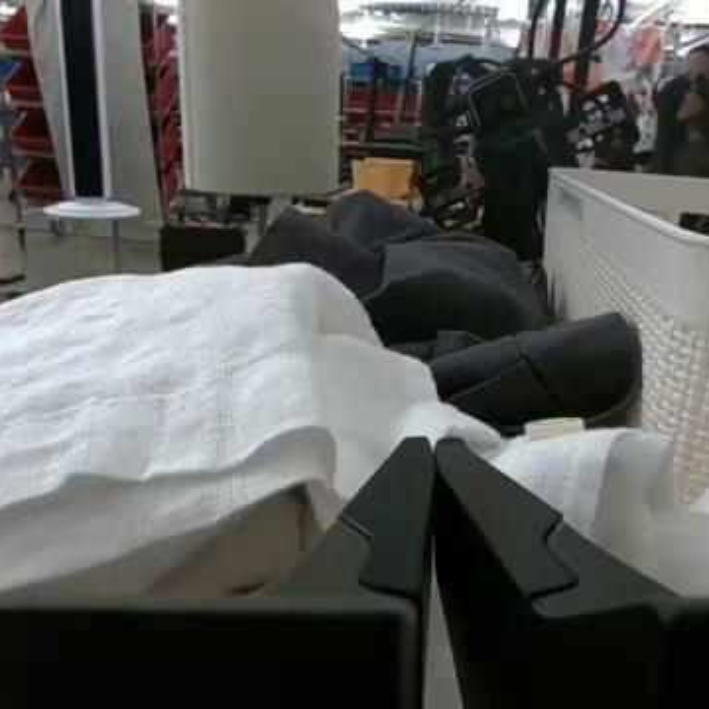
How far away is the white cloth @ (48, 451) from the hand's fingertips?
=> About 3.1 inches from the white cloth @ (48, 451).
